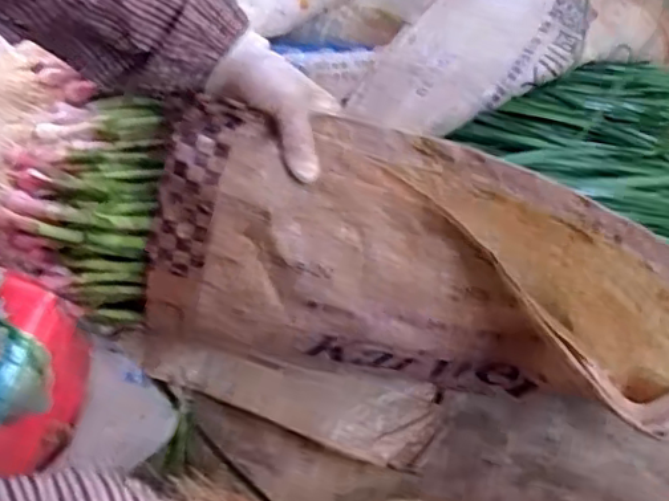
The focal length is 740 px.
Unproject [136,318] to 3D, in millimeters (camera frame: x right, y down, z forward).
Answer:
(-164, 55, 652)

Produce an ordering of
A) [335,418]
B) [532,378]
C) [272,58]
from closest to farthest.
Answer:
[272,58] < [532,378] < [335,418]

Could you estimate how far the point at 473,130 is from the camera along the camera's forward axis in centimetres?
63.3

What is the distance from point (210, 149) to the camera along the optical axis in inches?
21.84

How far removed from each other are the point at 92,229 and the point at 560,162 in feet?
1.24

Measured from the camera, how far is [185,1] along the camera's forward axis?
529 mm

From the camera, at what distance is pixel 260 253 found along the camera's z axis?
1.883 ft

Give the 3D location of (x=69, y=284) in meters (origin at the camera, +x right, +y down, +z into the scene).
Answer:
(-0.210, 0.025, 0.624)

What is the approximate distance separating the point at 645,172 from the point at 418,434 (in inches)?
12.40

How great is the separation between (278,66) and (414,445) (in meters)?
0.37

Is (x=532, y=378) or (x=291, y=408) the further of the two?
(x=291, y=408)

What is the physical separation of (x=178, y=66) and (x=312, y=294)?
0.20 meters

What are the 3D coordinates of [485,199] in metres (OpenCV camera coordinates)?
(0.114, -0.038, 0.552)

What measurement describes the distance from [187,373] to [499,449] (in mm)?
303

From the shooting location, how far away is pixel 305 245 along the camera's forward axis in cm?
56.6

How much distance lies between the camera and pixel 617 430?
0.70 meters

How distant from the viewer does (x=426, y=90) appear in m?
0.60

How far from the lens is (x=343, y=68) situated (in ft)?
2.09

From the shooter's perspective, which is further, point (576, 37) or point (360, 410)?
point (360, 410)

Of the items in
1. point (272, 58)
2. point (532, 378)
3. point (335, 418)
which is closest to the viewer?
point (272, 58)

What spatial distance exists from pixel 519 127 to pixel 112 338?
418 mm

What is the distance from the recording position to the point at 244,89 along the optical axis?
54.2 centimetres
